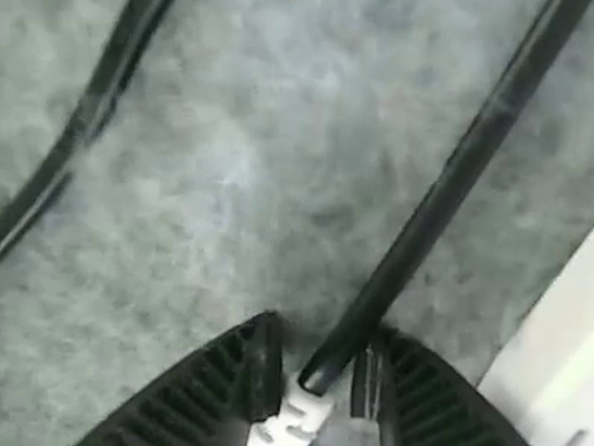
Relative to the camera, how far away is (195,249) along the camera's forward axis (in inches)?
4.53

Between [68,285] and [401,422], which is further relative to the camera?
[68,285]

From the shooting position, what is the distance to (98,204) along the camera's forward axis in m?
0.113

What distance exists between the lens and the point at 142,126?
0.107 meters

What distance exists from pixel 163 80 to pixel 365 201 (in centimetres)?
3.6

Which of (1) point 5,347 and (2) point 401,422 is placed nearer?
(2) point 401,422

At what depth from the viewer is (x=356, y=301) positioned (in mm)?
115

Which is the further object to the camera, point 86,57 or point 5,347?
point 5,347

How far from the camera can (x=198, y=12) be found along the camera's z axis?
9.9cm

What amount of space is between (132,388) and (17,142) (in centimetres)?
4.9

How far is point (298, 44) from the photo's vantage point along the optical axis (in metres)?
0.100

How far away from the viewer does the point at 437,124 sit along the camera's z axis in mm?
103

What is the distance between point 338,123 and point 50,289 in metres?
0.058

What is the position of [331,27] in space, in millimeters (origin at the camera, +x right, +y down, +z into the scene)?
(5, -28, 98)

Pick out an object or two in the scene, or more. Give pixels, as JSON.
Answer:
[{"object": "black cord", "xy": [490, 124]}]

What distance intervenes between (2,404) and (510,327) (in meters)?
0.096

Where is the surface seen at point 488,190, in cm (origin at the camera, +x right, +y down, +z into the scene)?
(3.1, -0.5, 10.7)

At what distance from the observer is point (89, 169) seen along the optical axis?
4.35 inches
